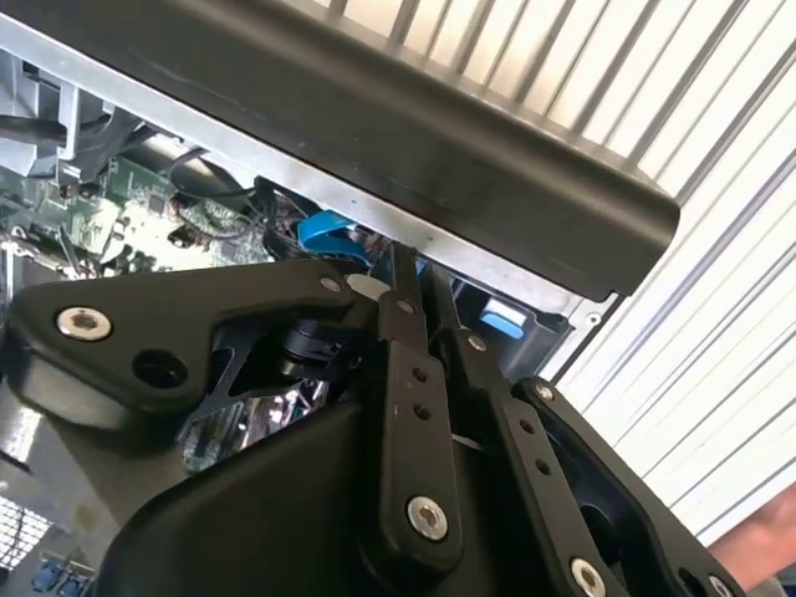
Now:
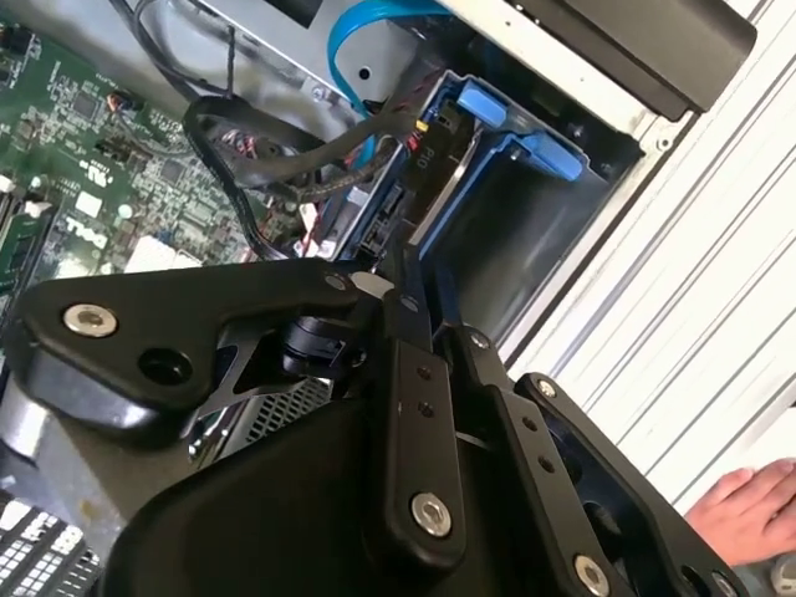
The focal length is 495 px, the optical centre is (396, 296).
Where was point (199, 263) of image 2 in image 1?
hidden
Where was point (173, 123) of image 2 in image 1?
[224, 210]
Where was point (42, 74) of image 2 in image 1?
[122, 183]
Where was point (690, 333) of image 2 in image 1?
[741, 361]
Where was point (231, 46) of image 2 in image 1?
hidden
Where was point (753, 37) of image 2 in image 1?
[676, 218]
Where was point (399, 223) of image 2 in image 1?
hidden
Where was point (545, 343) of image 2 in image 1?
[583, 372]
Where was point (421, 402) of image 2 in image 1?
on the gripper
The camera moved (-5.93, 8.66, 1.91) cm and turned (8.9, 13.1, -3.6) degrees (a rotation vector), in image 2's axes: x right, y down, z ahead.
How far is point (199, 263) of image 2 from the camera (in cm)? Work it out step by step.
Match in image 1: hidden, so can't triangulate
Depth by eye: about 31.8 cm
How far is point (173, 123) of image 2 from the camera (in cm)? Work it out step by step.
Match in image 1: (224, 210)
Lens distortion: small
Corrected for the turn = (224, 210) rotated by (-8.9, -13.1, 3.6) degrees = (92, 267)
Shift in y = 267 - 123 = 144 px
Pixels from centre = 267 - 296 = -29 px
Depth = (focal length * move down - pixels from centre * move ahead) / shift = (495 * 8.66 - (-29) * 1.91) / 144 = (4286.7 - (-55.39)) / 144 = 4342.09 / 144 = 30.2 cm
